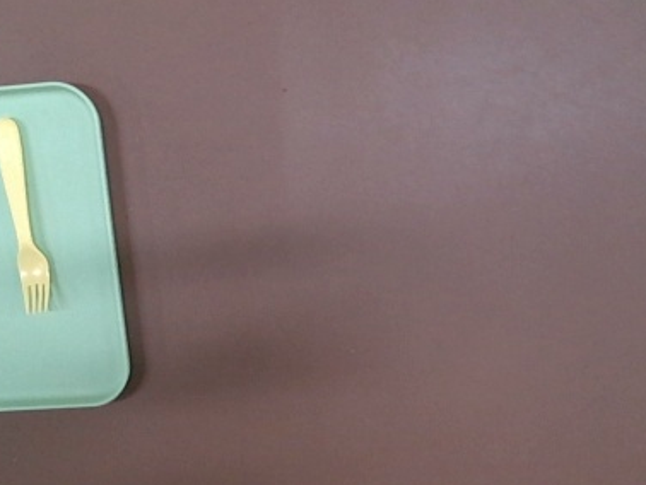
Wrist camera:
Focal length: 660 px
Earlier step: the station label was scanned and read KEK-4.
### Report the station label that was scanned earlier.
The scanned station label was KEK-4.

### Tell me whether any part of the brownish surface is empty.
Yes, most of it.

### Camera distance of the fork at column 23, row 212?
0.539 m

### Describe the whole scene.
A pale green tray with rounded corners is partly in view at the left edge, with a yellow fork lying on it, tines pointing down. The rest of the view is a plain brownish-mauve surface with some soft shadows.

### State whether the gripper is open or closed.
Can't tell; the gripper isn't in view.

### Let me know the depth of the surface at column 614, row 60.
0.496 m

